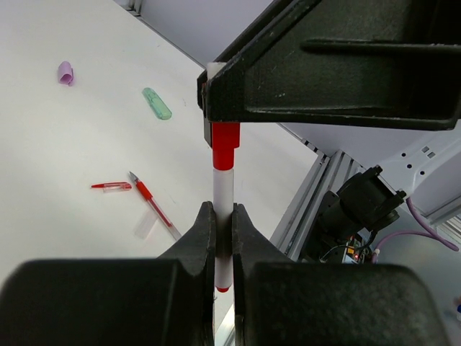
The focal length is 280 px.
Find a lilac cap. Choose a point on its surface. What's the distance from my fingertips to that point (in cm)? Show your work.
Where the fingertips would meet: at (227, 212), depth ≈ 14.9 cm
Lilac cap: at (65, 70), depth ≈ 47.3 cm
Ahead = object depth - fingertip depth = 47.3 - 14.9 = 32.4 cm
Right of the fingertips ≈ -28.1 cm
Down from the fingertips ≈ -19.8 cm
Total distance = sqrt(ahead^2 + right^2 + down^2) = sqrt(32.4^2 + (-28.1)^2 + (-19.8)^2) = 47.2 cm
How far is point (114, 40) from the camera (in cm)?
63.0
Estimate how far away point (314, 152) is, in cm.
70.2
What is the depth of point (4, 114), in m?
0.388
